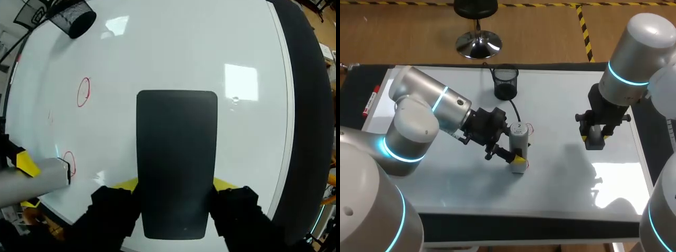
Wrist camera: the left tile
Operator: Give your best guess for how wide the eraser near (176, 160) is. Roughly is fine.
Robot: 2 inches
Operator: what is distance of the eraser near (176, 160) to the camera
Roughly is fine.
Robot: 3 inches.
